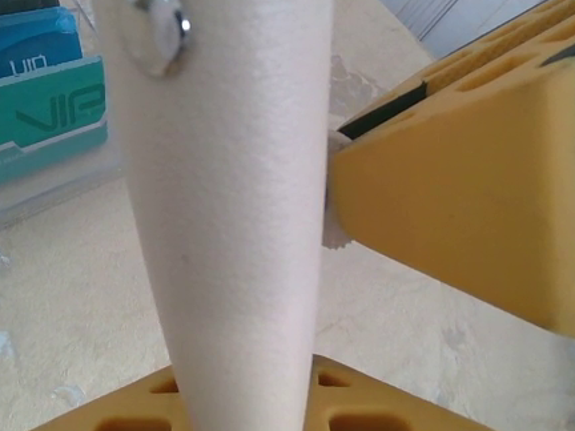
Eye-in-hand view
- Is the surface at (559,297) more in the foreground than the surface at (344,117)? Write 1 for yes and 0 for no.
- 1
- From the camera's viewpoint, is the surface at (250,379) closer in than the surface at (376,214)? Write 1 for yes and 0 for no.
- 1
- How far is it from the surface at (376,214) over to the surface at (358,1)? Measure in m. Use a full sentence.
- In the real scene, the surface at (376,214) and the surface at (358,1) are separated by 0.589m, point to point.
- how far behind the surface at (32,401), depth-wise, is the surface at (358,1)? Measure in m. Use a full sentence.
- Along the optical axis, the surface at (358,1) is offset behind the surface at (32,401) by 0.380m.
